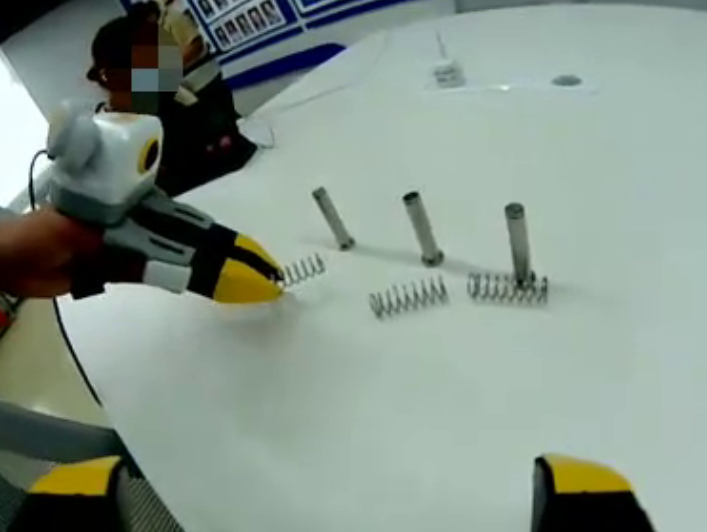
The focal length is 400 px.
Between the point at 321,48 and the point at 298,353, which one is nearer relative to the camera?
the point at 298,353

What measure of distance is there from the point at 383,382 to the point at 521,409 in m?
0.08

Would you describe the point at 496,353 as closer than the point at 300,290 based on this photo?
Yes

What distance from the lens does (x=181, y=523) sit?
196mm

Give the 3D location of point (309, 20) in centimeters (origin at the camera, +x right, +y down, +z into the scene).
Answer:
(-29.8, -180.2, 252.2)

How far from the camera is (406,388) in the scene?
0.722 feet

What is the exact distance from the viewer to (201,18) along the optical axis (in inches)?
118.56

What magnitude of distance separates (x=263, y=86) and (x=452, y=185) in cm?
352.7

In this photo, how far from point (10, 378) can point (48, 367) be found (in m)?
0.69

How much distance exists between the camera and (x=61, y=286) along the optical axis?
0.23 metres

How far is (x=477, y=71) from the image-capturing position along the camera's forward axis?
0.54 m

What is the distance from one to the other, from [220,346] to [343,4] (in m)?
2.69

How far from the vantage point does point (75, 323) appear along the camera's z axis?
0.47m

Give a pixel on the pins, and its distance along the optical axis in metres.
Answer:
[420,229], 0.267 metres

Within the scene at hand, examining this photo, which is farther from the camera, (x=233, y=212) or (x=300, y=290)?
(x=233, y=212)

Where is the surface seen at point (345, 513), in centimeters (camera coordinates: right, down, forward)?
(-0.2, 12.6, 17.6)

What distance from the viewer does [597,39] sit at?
50.6 cm

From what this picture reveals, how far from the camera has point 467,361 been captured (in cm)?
21.7
